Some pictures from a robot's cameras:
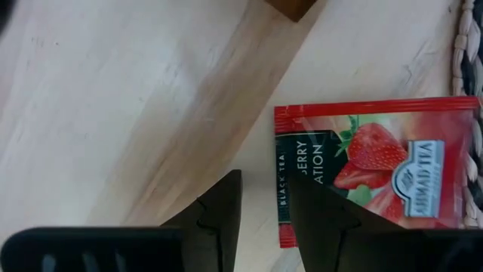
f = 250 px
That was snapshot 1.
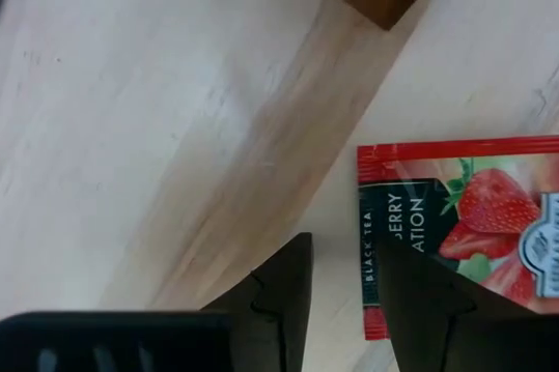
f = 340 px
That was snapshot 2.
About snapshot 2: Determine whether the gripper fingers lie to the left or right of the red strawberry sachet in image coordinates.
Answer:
left
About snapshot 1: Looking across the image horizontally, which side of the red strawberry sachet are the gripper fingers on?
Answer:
left
